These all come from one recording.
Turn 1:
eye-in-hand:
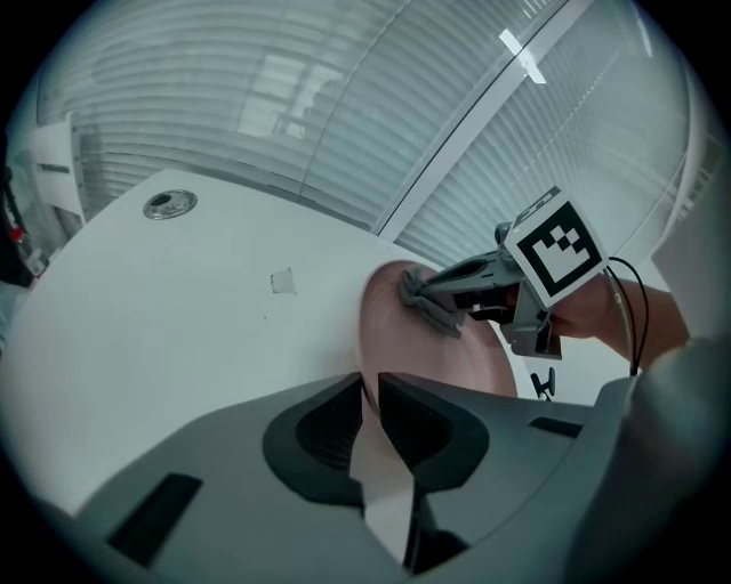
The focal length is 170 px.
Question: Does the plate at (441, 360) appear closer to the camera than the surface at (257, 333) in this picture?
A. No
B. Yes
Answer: A

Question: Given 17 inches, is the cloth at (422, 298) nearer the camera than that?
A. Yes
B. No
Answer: A

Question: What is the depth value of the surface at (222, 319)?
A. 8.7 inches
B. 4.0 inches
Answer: B

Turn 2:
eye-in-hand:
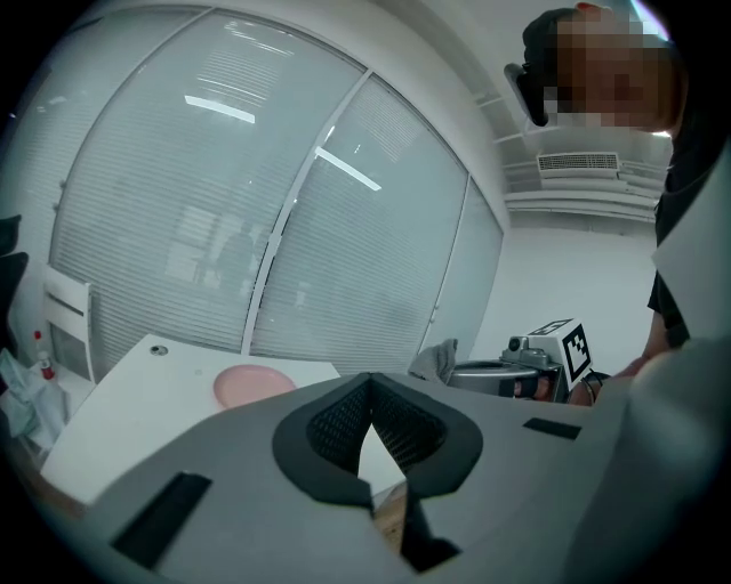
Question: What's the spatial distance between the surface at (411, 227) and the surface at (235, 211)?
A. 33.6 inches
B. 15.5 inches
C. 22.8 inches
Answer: A

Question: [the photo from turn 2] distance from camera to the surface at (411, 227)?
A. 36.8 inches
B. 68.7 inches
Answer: A

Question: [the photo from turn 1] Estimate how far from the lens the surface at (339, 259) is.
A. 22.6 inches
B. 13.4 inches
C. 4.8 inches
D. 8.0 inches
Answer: D

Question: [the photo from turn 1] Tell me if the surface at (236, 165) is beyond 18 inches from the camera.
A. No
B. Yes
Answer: A

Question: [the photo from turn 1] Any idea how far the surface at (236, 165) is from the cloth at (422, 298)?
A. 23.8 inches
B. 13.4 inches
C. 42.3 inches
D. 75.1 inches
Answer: B

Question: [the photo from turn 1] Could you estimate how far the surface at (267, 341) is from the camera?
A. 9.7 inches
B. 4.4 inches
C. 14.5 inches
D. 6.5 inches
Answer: B

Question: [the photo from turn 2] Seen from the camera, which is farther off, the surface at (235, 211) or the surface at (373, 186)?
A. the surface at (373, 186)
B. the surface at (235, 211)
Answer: A

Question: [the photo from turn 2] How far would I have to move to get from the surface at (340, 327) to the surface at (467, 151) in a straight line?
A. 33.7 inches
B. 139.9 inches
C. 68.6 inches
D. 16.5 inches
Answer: C

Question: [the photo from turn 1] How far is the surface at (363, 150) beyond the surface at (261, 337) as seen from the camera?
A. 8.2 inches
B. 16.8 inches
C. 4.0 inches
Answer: C

